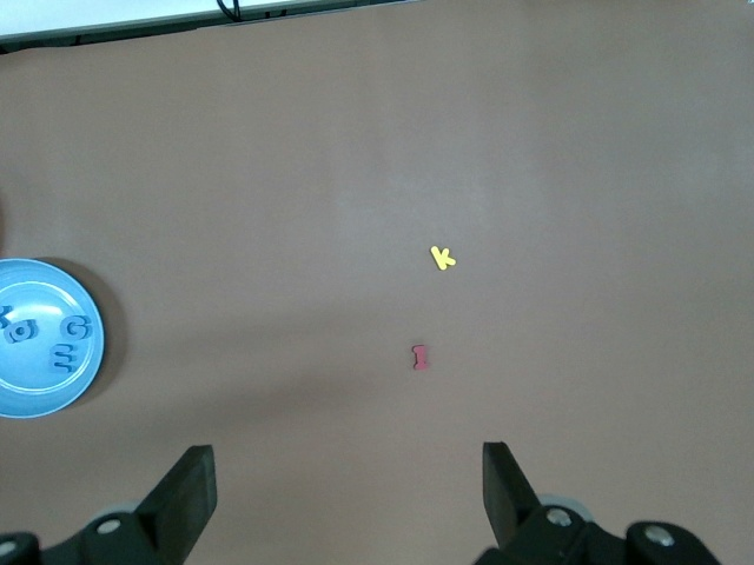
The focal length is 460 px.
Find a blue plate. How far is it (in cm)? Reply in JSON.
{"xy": [51, 323], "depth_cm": 57.6}
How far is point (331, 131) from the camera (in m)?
0.59
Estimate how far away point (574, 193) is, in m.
0.61
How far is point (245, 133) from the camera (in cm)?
58.3
